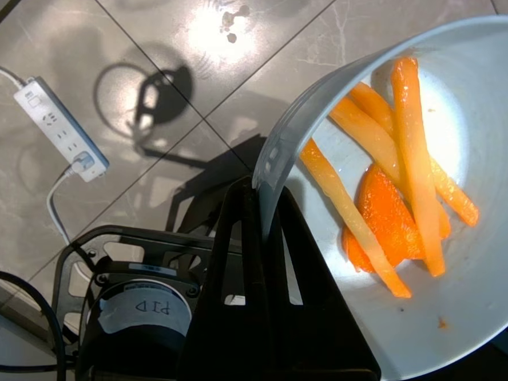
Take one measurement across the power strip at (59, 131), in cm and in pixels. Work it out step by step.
Physical size ~ 6.1 cm
Opposite edges: (50, 140), (74, 119)
Size in pixels = sqrt((74 - 50)**2 + (140 - 119)**2) = 32 px
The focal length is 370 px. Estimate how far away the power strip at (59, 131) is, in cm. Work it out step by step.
Distance = focal length * physical size / size in pixels = 370 * 6.1 / 32 = 70.5 cm
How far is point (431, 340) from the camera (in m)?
0.132
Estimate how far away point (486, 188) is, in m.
0.135
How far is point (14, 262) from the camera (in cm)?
86.2
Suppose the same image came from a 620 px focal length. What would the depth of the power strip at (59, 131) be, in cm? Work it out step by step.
Distance = focal length * physical size / size in pixels = 620 * 6.1 / 32 = 118.2 cm
